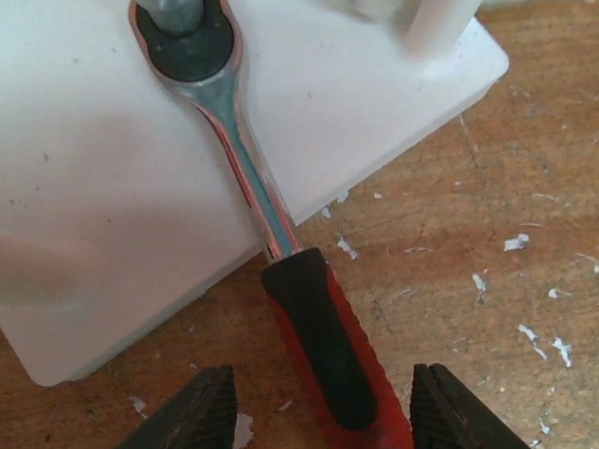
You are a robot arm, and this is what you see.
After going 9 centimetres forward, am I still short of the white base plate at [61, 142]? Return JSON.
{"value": false}
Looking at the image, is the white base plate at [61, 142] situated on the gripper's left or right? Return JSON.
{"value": "left"}
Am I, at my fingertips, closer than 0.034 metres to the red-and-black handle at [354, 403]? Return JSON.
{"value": true}
